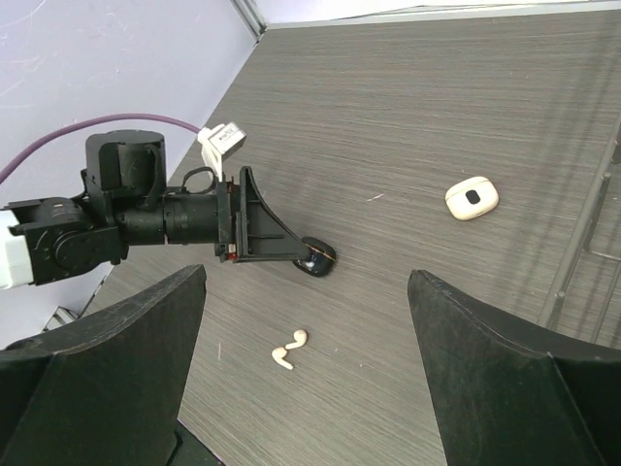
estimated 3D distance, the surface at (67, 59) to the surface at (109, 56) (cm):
6.8
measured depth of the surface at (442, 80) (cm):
54.2
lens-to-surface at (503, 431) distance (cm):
7.7
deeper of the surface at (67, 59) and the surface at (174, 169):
surface at (174, 169)
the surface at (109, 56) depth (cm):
65.2
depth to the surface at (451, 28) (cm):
57.8
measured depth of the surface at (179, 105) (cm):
78.2
